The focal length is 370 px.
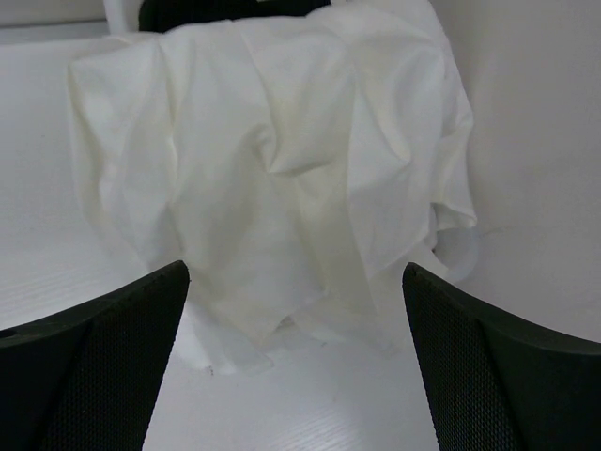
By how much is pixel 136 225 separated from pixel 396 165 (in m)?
0.143

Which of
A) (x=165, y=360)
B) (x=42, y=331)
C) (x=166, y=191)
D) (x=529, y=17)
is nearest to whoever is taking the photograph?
(x=42, y=331)

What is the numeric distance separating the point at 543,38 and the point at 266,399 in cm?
38.3

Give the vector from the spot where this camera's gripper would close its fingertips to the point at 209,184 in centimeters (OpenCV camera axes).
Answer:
(-4.5, -3.9, 3.9)

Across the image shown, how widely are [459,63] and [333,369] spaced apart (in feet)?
1.058

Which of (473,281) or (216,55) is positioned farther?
(473,281)

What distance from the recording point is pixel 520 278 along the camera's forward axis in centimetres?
32.1

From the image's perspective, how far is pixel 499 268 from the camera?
0.341 metres

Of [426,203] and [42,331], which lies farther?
[426,203]

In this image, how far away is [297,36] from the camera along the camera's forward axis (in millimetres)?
197

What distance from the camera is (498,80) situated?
0.953 ft

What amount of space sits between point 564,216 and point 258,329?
0.770 ft

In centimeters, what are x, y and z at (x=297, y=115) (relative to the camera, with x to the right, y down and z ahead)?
(-0.6, -5.8, 19.7)

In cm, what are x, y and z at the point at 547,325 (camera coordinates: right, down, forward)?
(20.2, 8.7, 30.9)

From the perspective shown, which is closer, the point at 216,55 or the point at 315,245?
the point at 216,55

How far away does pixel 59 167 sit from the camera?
13.97 inches

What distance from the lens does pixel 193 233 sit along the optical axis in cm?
19.3

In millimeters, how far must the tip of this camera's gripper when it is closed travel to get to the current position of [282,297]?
96

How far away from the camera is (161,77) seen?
0.613ft

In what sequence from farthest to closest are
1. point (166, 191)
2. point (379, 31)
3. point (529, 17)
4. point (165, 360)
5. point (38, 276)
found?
point (38, 276)
point (529, 17)
point (379, 31)
point (166, 191)
point (165, 360)

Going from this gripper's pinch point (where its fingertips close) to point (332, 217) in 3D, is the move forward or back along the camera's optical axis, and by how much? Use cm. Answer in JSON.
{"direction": "forward", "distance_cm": 7.3}

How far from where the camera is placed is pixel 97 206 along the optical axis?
198mm

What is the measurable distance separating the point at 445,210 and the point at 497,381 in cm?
29.9

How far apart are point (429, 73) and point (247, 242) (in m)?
0.147

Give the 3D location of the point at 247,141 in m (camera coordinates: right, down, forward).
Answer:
(-0.032, -0.042, 0.191)

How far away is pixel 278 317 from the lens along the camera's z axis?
9.54 inches

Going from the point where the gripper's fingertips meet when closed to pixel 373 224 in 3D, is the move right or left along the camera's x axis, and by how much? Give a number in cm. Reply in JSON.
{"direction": "right", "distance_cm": 4.6}
